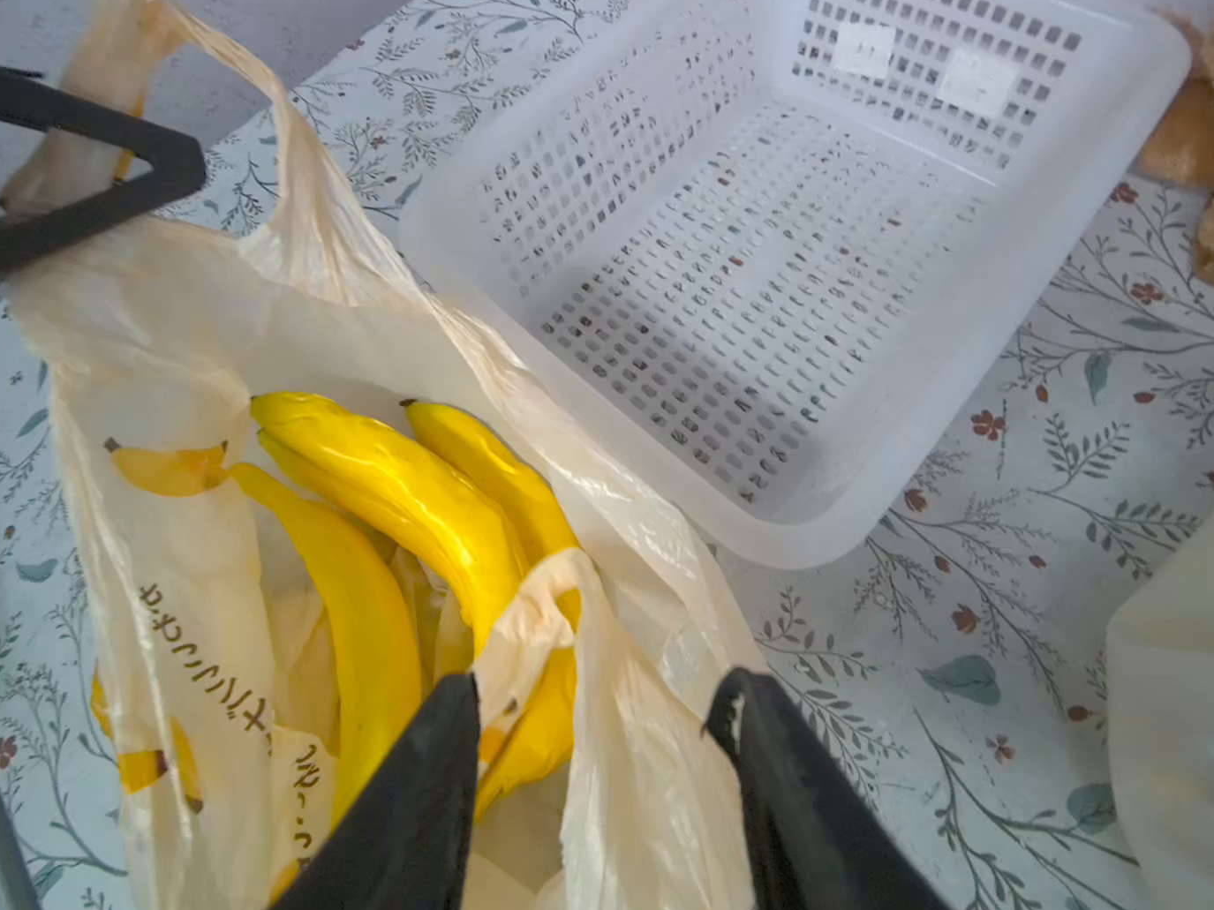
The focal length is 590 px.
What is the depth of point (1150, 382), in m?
0.327
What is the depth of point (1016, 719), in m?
0.264
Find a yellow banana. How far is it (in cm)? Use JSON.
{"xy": [375, 647], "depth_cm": 26.4}
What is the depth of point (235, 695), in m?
0.201
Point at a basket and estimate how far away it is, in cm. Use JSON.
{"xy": [769, 217], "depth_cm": 40.9}
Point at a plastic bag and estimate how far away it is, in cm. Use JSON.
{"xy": [175, 320], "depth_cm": 21.7}
